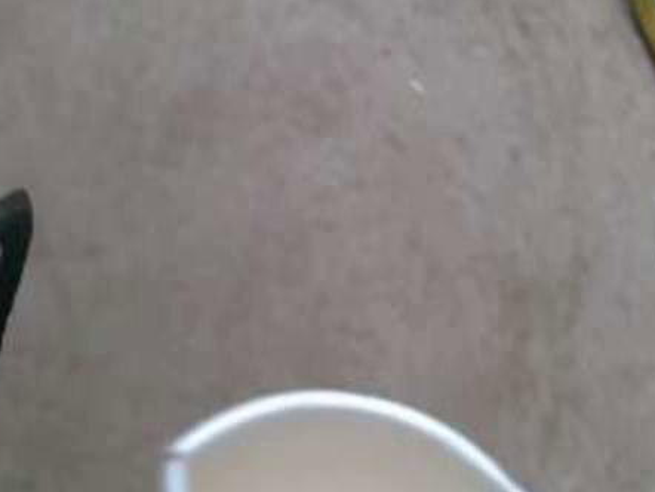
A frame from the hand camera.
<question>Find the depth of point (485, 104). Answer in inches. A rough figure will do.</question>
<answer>12 in</answer>
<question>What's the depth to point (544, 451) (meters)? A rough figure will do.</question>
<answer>0.28 m</answer>
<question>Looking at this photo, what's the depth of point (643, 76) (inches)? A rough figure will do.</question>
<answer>14 in</answer>
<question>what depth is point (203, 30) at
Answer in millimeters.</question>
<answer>271 mm</answer>
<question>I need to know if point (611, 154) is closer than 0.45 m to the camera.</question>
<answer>yes</answer>
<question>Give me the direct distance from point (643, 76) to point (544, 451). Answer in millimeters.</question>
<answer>171 mm</answer>
